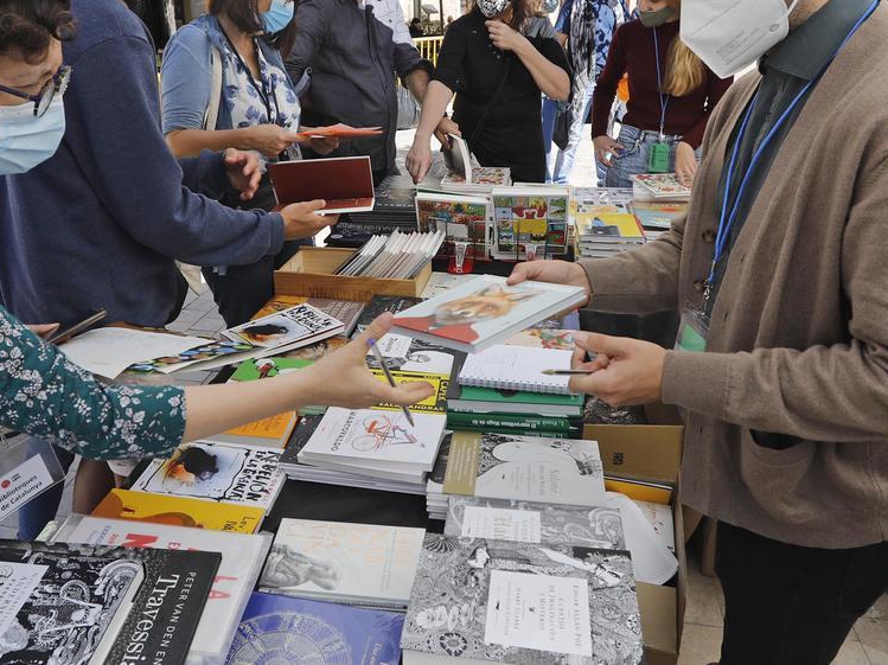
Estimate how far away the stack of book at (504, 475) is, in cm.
153.6
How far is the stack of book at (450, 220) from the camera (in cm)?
271.1
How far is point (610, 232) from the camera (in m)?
2.594
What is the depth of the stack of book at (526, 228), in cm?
266.8
